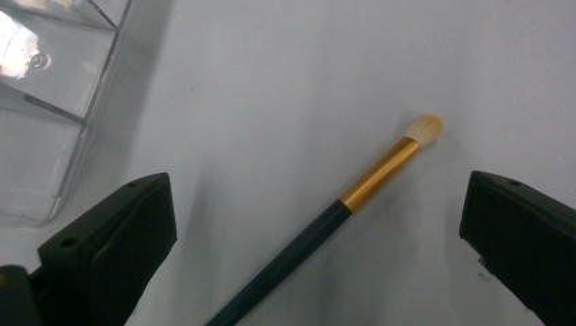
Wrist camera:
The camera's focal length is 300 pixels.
- what's the real distance pixel x=489, y=227 to the makeup brush near x=319, y=230
Measure in cm.
- 5.2 cm.
- Find the real distance, not the image one, between pixel x=476, y=201 and pixel x=241, y=171. Measure in cm.
- 7.8 cm.
- please estimate depth for the makeup brush near x=319, y=230
Measure in cm.
- 10.6 cm.
- Pixel x=231, y=94 is further than pixel x=489, y=227 by how much? Measure in cm.
- 4.7 cm.
- Which is nearer to us in this shot, pixel x=241, y=171 or pixel x=476, y=201?
- Pixel x=476, y=201.
